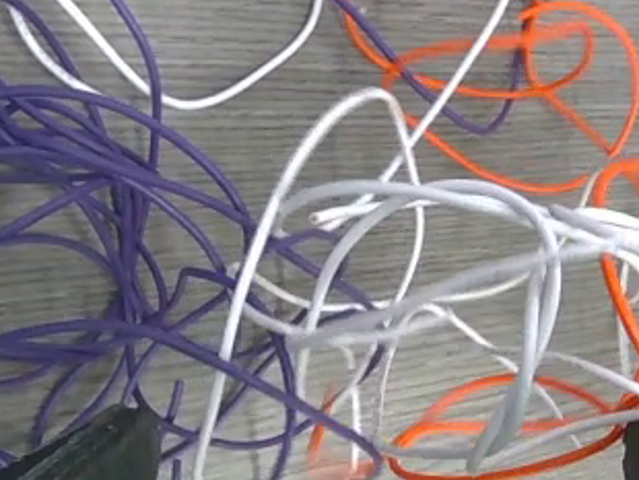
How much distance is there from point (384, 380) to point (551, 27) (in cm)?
11.4

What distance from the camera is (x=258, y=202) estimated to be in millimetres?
207

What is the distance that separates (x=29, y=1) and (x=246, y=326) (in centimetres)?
8.7

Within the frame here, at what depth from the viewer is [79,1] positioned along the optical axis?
18.6cm

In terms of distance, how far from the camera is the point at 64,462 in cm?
11.5

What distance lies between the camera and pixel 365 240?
8.68 inches

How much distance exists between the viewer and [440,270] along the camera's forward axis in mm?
231

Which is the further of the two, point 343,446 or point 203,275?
point 343,446

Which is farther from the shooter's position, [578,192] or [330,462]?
[578,192]

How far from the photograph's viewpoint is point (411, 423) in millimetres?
233

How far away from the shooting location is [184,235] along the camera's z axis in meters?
0.200

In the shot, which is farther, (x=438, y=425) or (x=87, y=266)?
(x=438, y=425)

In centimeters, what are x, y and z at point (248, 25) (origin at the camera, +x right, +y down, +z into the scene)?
(-1.6, -5.0, 20.2)

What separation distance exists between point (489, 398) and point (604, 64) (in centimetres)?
10.9

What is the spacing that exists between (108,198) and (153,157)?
0.046 ft

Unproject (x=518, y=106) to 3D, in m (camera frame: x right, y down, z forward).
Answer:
(0.058, -0.039, 0.237)

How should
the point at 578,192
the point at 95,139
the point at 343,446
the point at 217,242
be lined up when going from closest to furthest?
the point at 95,139, the point at 217,242, the point at 343,446, the point at 578,192

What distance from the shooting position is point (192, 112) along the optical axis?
0.650 feet

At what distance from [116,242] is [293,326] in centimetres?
4.7

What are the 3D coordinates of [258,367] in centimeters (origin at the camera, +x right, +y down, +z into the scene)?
(-1.6, 3.3, 21.0)

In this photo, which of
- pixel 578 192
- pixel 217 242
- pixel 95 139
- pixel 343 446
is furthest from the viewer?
pixel 578 192

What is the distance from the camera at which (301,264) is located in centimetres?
21.0

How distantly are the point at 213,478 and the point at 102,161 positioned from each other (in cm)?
8.8
